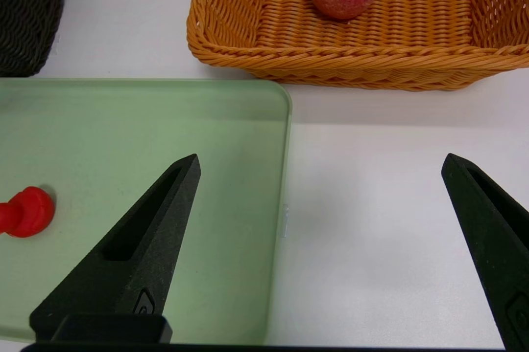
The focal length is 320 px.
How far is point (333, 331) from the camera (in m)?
0.263
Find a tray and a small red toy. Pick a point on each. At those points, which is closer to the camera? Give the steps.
Tray: at (84, 137), depth ≈ 34.8 cm
Small red toy: at (21, 216), depth ≈ 29.6 cm
Compare the depths: 29.6 < 34.8
Closer: small red toy
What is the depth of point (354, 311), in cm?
26.7
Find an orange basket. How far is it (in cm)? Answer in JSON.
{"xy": [297, 53], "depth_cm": 25.3}
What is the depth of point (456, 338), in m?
0.252
